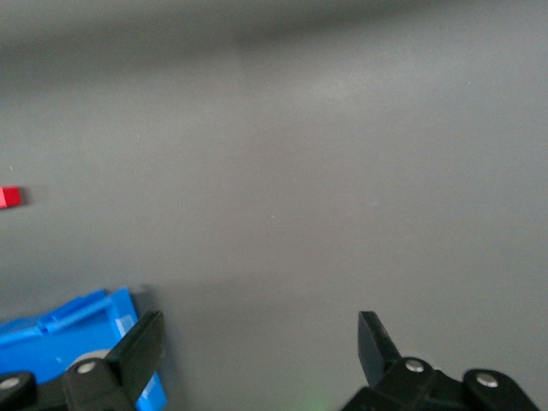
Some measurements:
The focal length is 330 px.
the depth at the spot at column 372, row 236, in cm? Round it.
The depth is 61 cm.

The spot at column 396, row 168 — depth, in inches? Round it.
Depth: 23 in.

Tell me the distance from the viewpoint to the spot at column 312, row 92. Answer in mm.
Close to 584 mm.

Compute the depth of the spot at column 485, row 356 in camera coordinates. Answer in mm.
That's 636 mm.

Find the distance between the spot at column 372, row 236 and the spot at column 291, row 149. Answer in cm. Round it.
I get 22 cm.

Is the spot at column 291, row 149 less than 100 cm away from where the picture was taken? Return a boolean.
True

